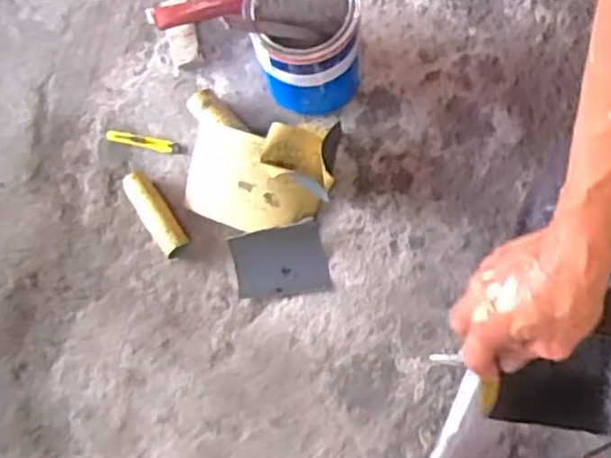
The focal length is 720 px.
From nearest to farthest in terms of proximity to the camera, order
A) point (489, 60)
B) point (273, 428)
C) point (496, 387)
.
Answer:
point (496, 387)
point (273, 428)
point (489, 60)

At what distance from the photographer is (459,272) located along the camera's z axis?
1.128 m

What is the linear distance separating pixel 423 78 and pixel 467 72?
7.6 centimetres

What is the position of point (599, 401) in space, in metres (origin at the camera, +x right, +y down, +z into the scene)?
(0.225, 0.132, 0.549)

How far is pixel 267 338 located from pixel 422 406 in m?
0.268

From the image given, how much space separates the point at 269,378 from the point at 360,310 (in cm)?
18.0

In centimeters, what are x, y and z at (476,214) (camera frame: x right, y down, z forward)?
(27.9, -2.4, 117.0)

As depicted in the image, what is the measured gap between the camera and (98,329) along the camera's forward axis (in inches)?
47.39

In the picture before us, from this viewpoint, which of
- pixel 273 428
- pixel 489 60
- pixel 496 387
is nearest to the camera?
pixel 496 387

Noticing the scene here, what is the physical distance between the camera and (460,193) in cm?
119.3

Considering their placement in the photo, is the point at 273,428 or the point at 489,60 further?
the point at 489,60

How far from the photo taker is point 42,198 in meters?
1.258

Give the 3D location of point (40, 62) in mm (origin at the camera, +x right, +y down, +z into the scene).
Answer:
(-477, -299, 1308)

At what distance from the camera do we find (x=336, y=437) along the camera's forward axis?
1.112 metres

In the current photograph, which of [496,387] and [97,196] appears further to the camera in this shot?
[97,196]

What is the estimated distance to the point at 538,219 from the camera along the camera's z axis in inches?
33.29

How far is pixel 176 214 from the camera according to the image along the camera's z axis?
4.027ft

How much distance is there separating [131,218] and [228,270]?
7.45 inches

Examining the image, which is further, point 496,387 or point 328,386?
point 328,386

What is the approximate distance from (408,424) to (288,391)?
19.2 centimetres

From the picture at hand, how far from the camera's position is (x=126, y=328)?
3.941 ft

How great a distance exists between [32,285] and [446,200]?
0.704 meters

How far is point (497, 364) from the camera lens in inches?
21.03
